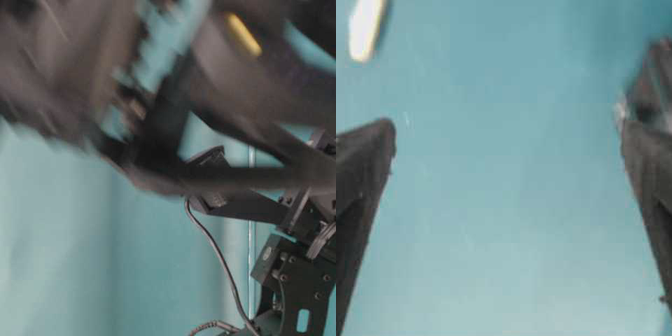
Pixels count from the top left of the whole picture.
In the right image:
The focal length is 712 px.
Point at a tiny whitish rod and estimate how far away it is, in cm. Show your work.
Pixel: (368, 19)
Endpoints: (351, 16), (380, 24)
Apparent size = √((380 - 351)² + (24 - 16)²) = 30 px
Real size ≈ 1.2 cm
Depth = focal length · real size / apparent size = 712 · 1.2 / 30 = 28.5 cm
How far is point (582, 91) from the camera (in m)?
0.294
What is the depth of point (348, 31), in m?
0.277
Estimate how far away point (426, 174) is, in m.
0.291
